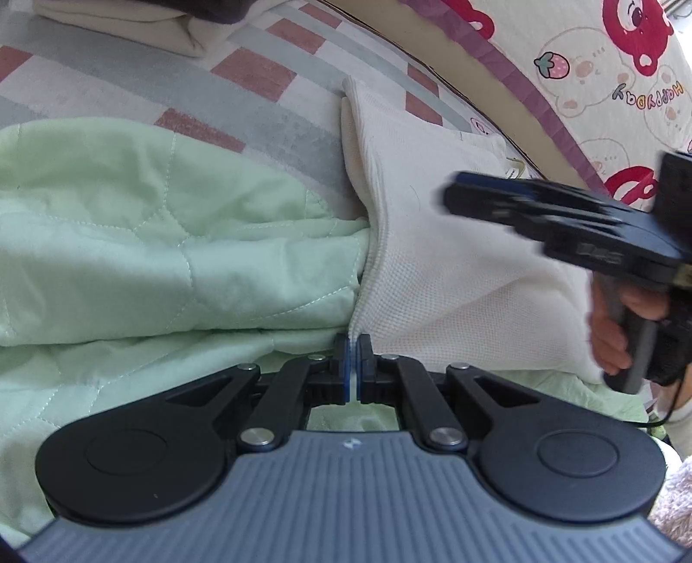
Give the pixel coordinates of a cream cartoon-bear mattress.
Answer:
(606, 87)

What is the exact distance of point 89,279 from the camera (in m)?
0.096

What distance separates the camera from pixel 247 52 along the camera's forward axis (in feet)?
0.867

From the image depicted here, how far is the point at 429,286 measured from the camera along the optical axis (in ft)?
0.608

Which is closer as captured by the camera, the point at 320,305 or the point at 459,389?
the point at 459,389

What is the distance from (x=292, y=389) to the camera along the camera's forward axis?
0.082 meters

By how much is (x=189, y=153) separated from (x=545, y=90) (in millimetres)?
686

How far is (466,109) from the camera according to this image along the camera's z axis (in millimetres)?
536

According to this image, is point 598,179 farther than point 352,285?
Yes

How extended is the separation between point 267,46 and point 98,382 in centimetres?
35.1

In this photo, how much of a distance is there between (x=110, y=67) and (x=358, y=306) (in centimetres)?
27.4

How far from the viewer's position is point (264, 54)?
276 millimetres

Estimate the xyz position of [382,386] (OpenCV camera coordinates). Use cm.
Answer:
(1.0, 3.7, 9.8)

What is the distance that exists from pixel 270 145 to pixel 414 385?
0.210 meters

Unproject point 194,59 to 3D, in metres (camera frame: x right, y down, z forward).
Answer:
(-0.141, -0.192, 0.221)

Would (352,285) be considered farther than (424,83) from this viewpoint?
No

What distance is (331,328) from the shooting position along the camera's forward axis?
16.2 centimetres

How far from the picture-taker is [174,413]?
6.2 cm
